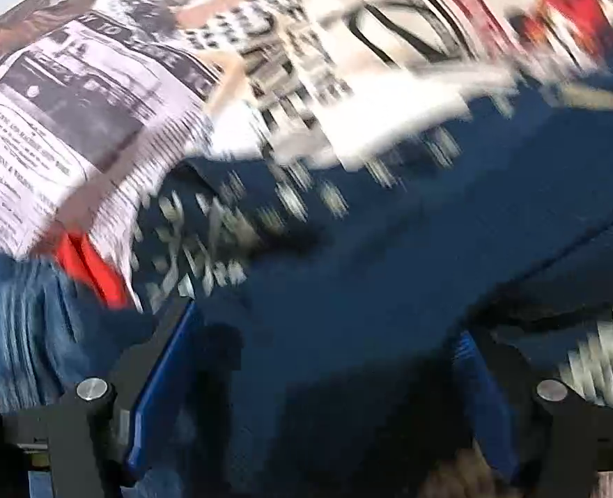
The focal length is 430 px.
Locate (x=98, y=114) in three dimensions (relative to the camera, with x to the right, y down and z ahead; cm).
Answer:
(-17.7, -10.8, 31.7)

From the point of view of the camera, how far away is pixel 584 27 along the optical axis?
0.322 m

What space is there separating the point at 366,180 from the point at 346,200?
0.043ft

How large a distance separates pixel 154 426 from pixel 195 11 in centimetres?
42.9

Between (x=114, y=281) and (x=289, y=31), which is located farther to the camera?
(x=289, y=31)

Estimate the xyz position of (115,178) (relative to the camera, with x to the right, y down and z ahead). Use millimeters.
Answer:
(-155, -53, 318)

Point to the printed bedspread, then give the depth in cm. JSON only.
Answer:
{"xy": [152, 80], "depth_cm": 33.9}

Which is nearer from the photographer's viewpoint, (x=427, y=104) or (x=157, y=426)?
(x=157, y=426)

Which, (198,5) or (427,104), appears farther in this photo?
(198,5)

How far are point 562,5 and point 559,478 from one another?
1.491 ft

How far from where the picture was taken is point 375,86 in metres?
0.254

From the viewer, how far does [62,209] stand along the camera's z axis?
29.7 cm

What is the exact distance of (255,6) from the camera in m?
0.367

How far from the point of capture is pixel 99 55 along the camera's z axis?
0.334 meters

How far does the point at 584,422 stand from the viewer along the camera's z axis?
0.064 metres

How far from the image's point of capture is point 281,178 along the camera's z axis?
0.602 ft

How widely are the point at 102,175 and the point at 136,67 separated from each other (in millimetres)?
107

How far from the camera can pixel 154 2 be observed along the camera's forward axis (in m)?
0.388
